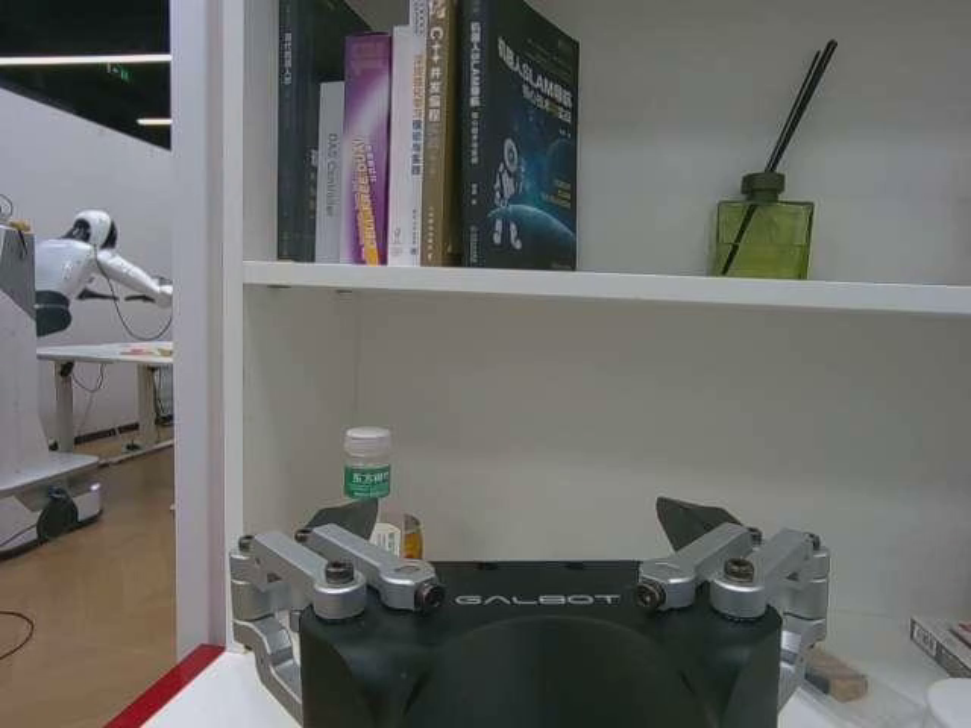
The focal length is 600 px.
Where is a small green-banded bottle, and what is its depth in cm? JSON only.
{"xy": [774, 243], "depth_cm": 59.2}
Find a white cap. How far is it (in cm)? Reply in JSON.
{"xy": [361, 440], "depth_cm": 50.7}
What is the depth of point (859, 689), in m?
0.497
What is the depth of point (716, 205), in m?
0.631
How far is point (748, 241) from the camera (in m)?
0.598
